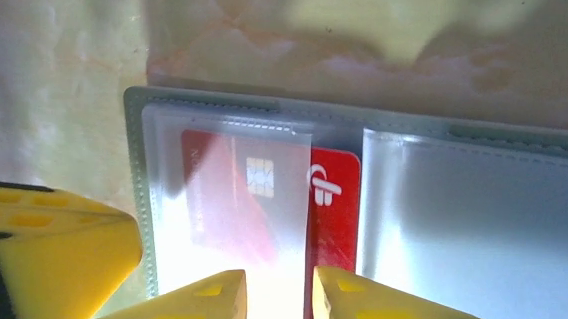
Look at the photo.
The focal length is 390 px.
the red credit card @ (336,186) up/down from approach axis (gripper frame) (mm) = 21 up
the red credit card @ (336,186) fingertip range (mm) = 28
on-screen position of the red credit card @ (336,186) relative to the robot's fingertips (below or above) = above
